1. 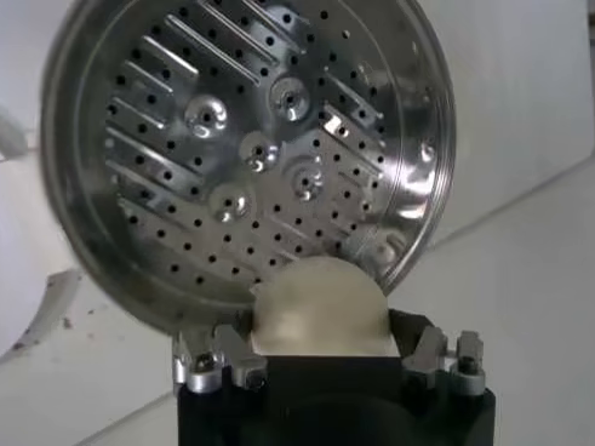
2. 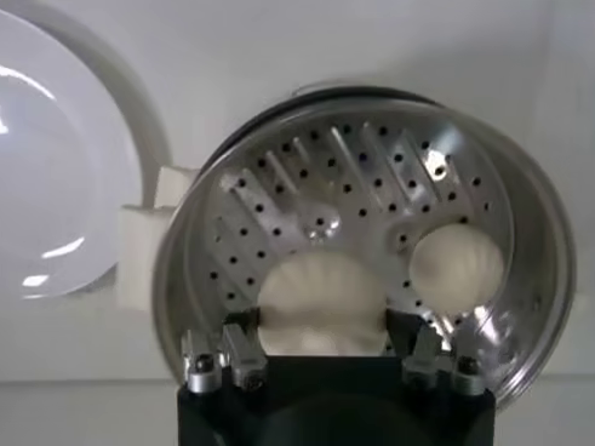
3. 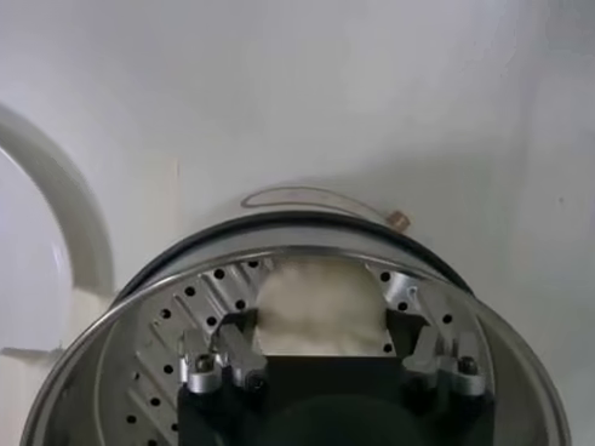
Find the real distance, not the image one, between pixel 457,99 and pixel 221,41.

~22.8 centimeters

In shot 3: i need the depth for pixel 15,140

Looks like 36.6 centimeters.

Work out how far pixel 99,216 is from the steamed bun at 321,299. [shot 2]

It's about 34.2 centimeters.

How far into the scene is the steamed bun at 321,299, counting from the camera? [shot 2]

Depth: 22.7 centimeters.

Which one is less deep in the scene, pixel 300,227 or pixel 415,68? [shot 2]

Should be pixel 300,227.

